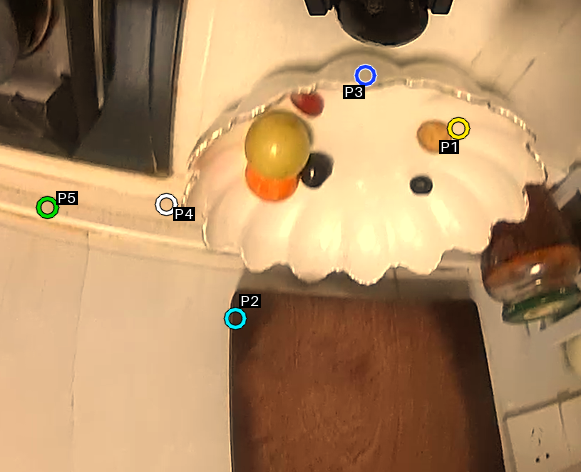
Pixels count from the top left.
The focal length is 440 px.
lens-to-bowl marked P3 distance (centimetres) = 22
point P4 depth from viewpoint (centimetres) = 45
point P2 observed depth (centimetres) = 40
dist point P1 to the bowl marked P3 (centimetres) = 14
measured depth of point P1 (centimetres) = 33
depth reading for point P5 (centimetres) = 41
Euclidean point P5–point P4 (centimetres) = 13
